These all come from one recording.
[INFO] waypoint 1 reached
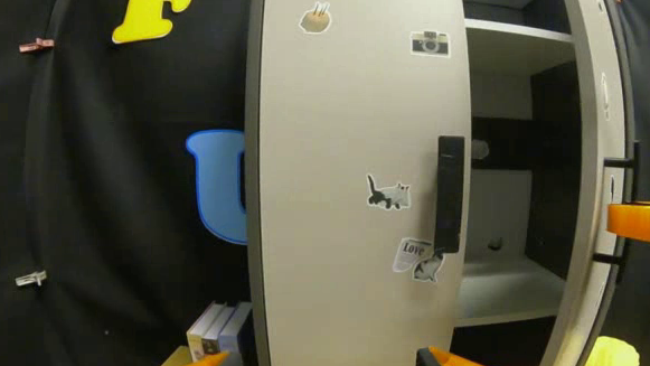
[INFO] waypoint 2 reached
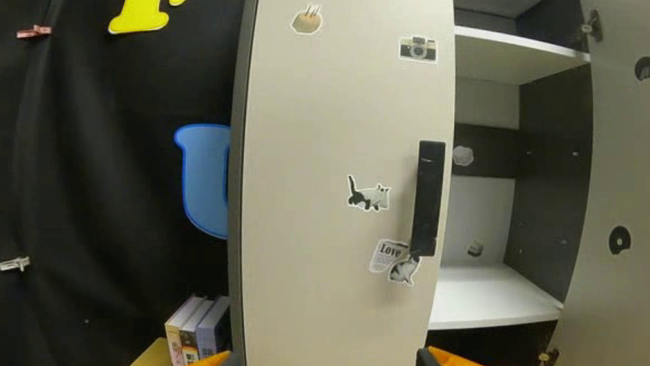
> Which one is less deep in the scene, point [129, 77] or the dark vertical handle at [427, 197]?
dark vertical handle at [427, 197]
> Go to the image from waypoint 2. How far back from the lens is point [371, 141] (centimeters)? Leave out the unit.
42.2
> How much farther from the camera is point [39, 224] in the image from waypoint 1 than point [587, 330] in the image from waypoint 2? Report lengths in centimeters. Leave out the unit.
37.1
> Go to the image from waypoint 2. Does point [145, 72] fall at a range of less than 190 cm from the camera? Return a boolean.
True
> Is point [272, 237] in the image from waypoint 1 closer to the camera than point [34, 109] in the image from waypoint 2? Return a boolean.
True
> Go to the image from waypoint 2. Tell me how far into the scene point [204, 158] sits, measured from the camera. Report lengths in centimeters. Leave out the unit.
83.4
